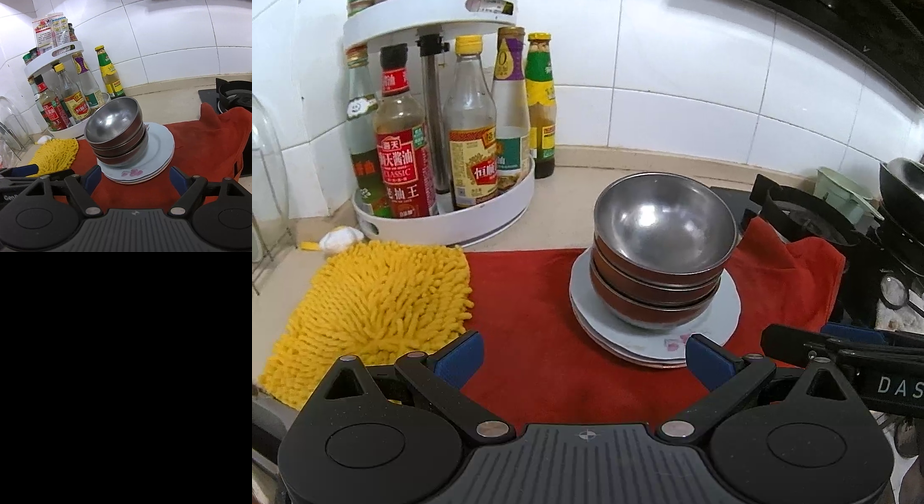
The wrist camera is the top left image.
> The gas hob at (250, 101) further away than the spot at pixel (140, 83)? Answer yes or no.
no
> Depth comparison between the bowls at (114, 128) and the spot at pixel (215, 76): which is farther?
The spot at pixel (215, 76) is deeper.
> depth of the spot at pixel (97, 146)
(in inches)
I'd estimate 9.4 inches.
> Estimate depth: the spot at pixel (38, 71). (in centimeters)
The spot at pixel (38, 71) sits about 43.6 centimeters away.
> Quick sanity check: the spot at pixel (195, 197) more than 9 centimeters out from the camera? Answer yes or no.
no
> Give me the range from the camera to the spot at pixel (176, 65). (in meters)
The camera is 0.540 meters from the spot at pixel (176, 65).
